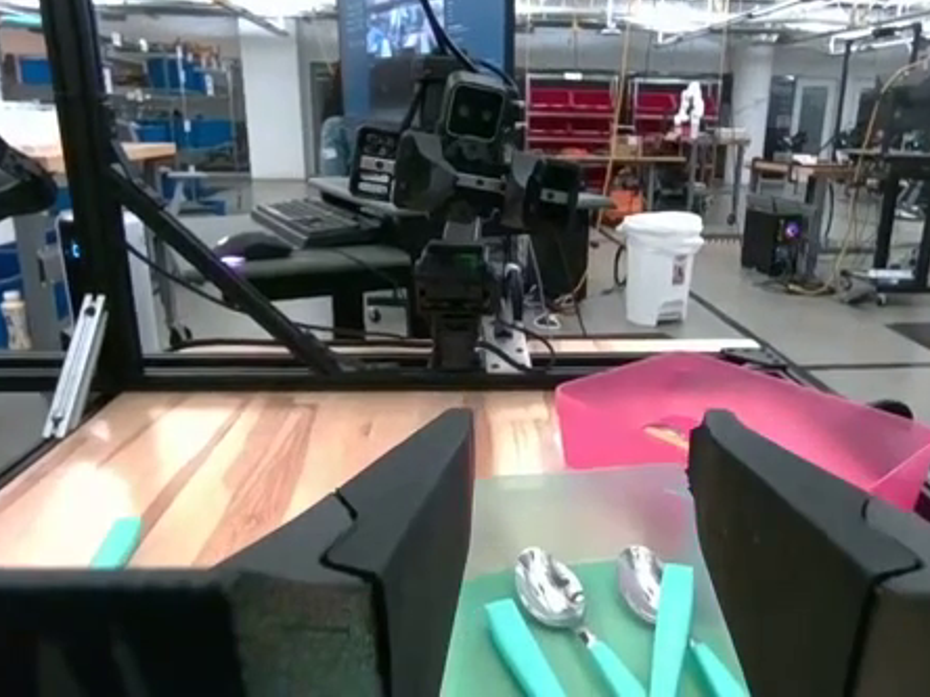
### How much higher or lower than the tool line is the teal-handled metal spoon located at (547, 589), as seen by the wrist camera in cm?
23.7 down

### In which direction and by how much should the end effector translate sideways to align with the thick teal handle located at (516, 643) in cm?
1.2 left

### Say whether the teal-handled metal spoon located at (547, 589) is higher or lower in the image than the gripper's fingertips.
lower

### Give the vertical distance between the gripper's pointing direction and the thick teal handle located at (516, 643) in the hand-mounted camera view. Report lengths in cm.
23.9 down

